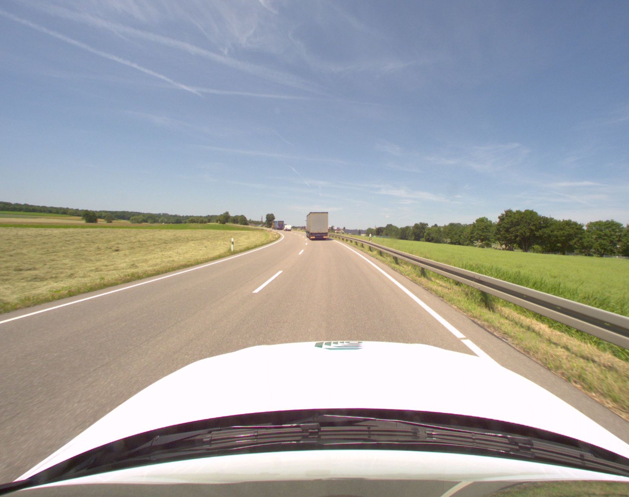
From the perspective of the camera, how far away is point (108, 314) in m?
5.96

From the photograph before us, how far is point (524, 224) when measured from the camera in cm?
7313

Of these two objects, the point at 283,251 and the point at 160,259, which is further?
the point at 160,259

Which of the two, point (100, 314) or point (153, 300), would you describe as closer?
point (100, 314)

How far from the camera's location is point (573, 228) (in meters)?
71.6

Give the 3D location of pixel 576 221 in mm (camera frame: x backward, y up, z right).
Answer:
(-72089, 6996, 69023)

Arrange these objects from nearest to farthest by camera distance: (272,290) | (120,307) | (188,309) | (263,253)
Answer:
1. (188,309)
2. (120,307)
3. (272,290)
4. (263,253)

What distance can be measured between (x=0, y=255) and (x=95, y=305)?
24820 mm

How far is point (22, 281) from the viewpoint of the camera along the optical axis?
1568cm

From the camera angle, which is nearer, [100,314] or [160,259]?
[100,314]

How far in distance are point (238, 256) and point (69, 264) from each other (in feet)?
40.7

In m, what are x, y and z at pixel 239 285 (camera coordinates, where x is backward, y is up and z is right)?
(-8.70, -1.02, -2.13)

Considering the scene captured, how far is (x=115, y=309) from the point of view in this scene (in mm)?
6299

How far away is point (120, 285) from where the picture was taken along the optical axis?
912cm

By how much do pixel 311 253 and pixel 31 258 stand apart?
21043 millimetres

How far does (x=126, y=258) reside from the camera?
25.7 m

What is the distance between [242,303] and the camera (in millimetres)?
6461

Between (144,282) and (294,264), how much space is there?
5.88 metres

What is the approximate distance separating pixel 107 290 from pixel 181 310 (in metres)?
3.75

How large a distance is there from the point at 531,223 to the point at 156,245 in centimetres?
8447

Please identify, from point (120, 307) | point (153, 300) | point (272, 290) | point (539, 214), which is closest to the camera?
point (120, 307)

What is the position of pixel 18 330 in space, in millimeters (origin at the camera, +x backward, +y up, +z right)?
(-5126, -1278, -4696)

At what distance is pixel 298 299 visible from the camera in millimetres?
6548
